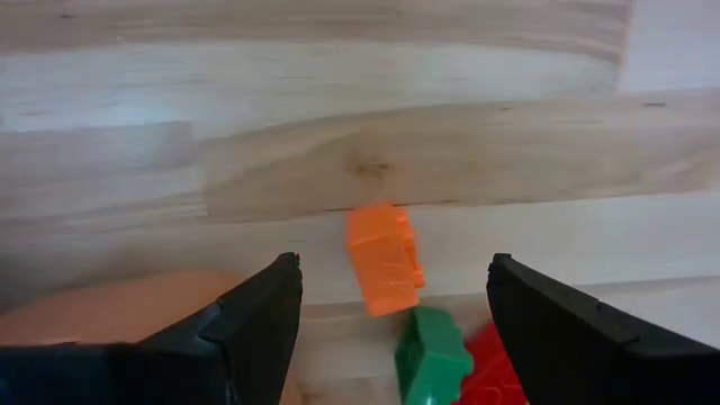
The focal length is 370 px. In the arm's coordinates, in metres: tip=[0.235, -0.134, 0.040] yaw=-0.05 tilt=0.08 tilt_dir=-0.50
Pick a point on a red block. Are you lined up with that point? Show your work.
Red block: at (492, 368)
Where the gripper would land: (389, 243)
Error right in the image ~ 0.048 m
Error up in the image ~ -0.067 m
Image right, in the arm's axes = (cos(yaw), sin(yaw)) = (cos(-0.05), sin(-0.05)) = (0.999, -0.050)
Image up, in the arm's axes = (-sin(yaw), cos(yaw)) = (0.050, 0.999)
Move = error right * image right + error up * image up = 0.048 * (0.999, -0.050) + (-0.067) * (0.050, 0.999) = (0.045, -0.069) m
Goal = tip + move = (0.235, -0.134) + (0.045, -0.069) = (0.280, -0.203) m
Distance to move = sqrt(0.045**2 + (-0.069)**2) = 0.082 m
Lined up (within 0.02 m)? 0.082 >= 0.02, so no
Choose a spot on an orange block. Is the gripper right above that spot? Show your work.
Orange block: at (385, 259)
Where the gripper would land: (389, 243)
Error right in the image ~ -0.001 m
Error up in the image ~ -0.005 m
Image right, in the arm's axes = (cos(yaw), sin(yaw)) = (cos(-0.05), sin(-0.05)) = (0.999, -0.050)
Image up, in the arm's axes = (-sin(yaw), cos(yaw)) = (0.050, 0.999)
Move = error right * image right + error up * image up = -0.001 * (0.999, -0.050) + (-0.005) * (0.050, 0.999) = (-0.001, -0.005) m
Goal = tip + move = (0.235, -0.134) + (-0.001, -0.005) = (0.234, -0.139) m
Distance to move = sqrt((-0.001)**2 + (-0.005)**2) = 0.005 m
Lined up (within 0.02 m)? 0.005 < 0.02, so yes
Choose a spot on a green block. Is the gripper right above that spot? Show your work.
Green block: at (433, 357)
Where the gripper would land: (389, 243)
Error right in the image ~ 0.020 m
Error up in the image ~ -0.051 m
Image right, in the arm's axes = (cos(yaw), sin(yaw)) = (cos(-0.05), sin(-0.05)) = (0.999, -0.050)
Image up, in the arm's axes = (-sin(yaw), cos(yaw)) = (0.050, 0.999)
Move = error right * image right + error up * image up = 0.020 * (0.999, -0.050) + (-0.051) * (0.050, 0.999) = (0.017, -0.052) m
Goal = tip + move = (0.235, -0.134) + (0.017, -0.052) = (0.252, -0.186) m
Distance to move = sqrt(0.017**2 + (-0.052)**2) = 0.055 m
Lined up (within 0.02 m)? 0.055 >= 0.02, so no
